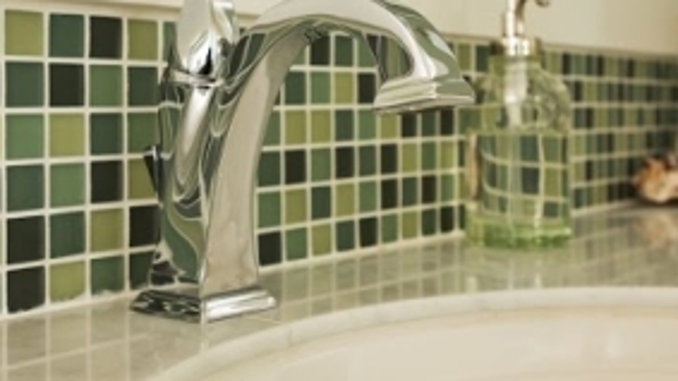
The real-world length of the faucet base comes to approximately 3 inches.
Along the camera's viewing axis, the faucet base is 27 inches out.
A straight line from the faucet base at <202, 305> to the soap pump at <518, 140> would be 11 inches long.
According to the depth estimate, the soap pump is 35 inches from the camera.
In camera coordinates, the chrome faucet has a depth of 27 inches.
